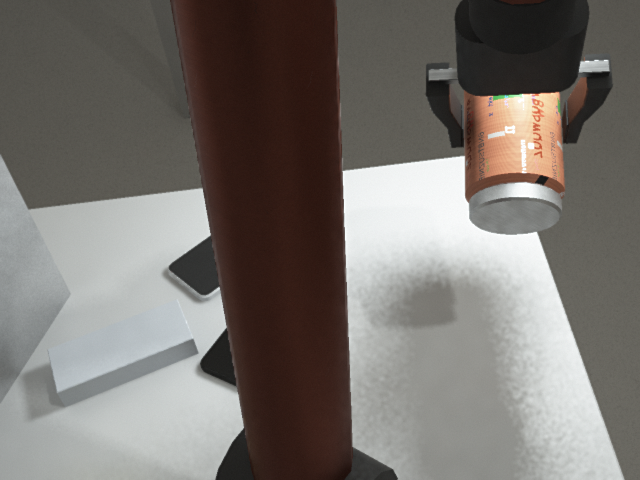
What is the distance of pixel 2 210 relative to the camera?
0.721 metres

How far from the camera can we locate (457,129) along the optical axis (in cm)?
60.7

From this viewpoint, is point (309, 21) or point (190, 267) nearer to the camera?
point (309, 21)

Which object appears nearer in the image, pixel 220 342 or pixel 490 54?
pixel 490 54

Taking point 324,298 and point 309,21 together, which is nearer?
point 309,21

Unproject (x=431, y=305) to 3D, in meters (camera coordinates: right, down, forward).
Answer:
(0.108, 0.064, 0.774)

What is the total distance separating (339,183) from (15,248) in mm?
486

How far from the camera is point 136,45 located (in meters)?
2.726

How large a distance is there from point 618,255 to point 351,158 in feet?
2.411

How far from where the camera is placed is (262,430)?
0.446 metres

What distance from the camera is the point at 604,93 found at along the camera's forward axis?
0.545 meters

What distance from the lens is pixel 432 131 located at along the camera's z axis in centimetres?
220.0

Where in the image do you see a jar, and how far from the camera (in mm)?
[513,162], 586 mm

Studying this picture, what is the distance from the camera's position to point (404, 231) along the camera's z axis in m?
0.850

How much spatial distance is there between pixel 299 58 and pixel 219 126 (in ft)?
0.143

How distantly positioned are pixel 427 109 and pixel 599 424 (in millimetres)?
1697

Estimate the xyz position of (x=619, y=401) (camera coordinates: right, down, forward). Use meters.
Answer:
(0.578, 0.312, 1.537)

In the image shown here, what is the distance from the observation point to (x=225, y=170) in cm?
33.4
